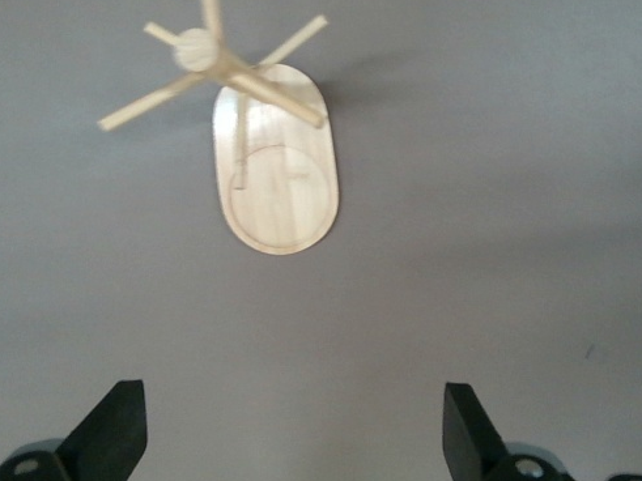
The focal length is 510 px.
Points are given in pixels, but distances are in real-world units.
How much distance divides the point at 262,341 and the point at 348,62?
0.352 metres

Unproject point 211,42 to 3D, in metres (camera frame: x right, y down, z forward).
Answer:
(-0.064, -0.116, 0.292)

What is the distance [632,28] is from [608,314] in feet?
1.095

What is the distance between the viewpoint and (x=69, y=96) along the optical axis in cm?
58.9

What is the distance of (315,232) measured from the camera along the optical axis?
597 millimetres

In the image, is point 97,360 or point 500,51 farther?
point 97,360

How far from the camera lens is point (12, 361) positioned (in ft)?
2.154

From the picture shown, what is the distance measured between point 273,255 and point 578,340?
0.388 m

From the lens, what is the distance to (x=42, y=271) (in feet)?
2.072

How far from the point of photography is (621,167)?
0.580m

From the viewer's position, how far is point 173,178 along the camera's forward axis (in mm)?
603

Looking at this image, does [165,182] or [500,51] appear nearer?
[500,51]

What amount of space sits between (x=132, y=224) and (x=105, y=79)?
0.567 ft

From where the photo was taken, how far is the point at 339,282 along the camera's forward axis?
0.620 m

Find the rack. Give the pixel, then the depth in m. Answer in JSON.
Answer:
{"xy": [258, 152], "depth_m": 0.581}

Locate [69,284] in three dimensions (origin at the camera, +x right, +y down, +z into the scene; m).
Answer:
(-0.313, 0.054, 0.633)

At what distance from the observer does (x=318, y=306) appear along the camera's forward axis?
2.055 feet

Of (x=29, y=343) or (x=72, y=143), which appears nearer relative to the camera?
(x=72, y=143)
